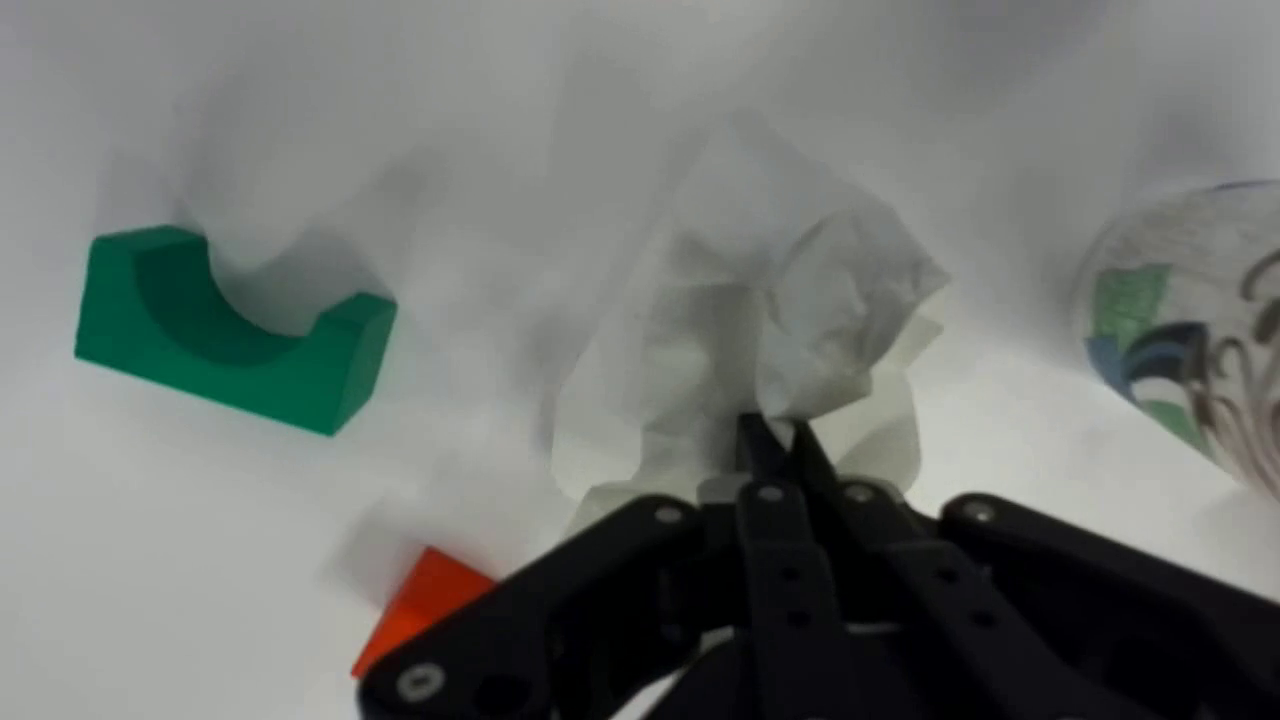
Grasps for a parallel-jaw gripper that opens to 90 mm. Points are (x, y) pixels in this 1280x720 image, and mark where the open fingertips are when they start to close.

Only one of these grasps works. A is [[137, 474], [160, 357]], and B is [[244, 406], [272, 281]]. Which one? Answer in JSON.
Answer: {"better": "B", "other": "finger_hits_object"}

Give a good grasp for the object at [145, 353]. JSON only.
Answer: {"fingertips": [[165, 190], [346, 439]]}

